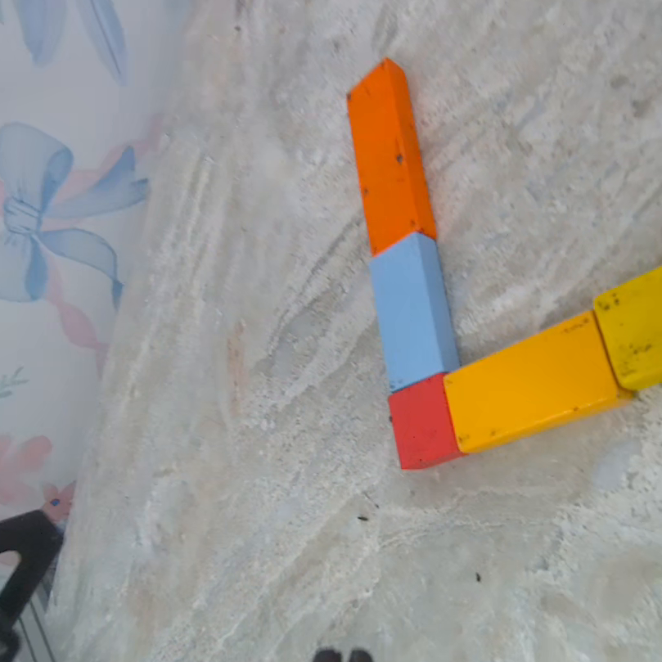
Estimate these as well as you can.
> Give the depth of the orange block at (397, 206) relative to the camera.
246 mm
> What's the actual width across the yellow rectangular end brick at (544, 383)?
30 mm
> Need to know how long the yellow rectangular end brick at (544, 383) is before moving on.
59 mm
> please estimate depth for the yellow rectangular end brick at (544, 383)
188 mm
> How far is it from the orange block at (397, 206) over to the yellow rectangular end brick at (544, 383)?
103 mm
